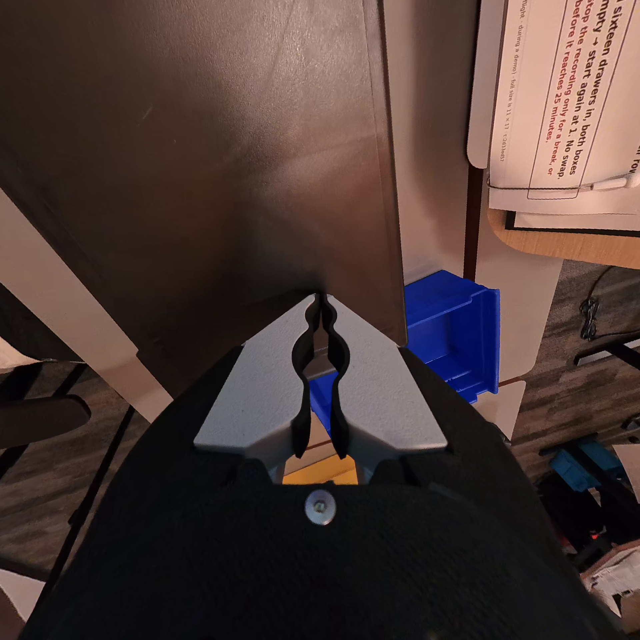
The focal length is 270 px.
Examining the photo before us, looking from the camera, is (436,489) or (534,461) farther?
(534,461)

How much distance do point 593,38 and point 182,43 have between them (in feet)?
0.83

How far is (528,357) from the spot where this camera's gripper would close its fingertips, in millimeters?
618

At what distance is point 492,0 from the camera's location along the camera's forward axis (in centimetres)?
25.7

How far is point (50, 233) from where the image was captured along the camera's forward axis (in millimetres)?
114

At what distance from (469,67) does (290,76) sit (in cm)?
30.6

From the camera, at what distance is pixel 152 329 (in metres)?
0.14

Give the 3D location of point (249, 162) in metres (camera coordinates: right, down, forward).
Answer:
(-0.030, -0.067, 0.114)

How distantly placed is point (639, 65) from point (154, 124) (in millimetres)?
287

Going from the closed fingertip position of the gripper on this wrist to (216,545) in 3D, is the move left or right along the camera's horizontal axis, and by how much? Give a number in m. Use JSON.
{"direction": "left", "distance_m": 0.017}

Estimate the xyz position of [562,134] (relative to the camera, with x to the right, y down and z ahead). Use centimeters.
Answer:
(18.5, -14.1, 20.5)

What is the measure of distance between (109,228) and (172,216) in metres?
0.03

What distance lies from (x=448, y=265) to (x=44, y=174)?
1.426ft

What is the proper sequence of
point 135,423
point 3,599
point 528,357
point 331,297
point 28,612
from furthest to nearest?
point 28,612, point 135,423, point 528,357, point 3,599, point 331,297

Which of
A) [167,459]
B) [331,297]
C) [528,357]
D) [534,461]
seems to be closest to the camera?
[167,459]

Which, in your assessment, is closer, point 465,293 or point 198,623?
point 198,623

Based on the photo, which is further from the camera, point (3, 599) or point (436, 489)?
point (3, 599)

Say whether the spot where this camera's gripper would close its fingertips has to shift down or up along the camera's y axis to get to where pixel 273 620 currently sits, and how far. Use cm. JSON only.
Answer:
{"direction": "down", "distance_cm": 5.7}

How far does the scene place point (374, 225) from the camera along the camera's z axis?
0.14m

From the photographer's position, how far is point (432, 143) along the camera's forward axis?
318mm

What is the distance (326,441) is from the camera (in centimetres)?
60.5

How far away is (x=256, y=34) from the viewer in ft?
0.31

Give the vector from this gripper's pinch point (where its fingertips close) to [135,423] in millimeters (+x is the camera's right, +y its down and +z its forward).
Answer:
(-999, 575, 1302)

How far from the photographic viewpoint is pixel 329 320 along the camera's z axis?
0.399 ft

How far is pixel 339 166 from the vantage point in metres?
0.12

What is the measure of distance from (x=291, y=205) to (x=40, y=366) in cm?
83.1

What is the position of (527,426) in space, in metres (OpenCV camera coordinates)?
(1.734, 0.891, 2.240)
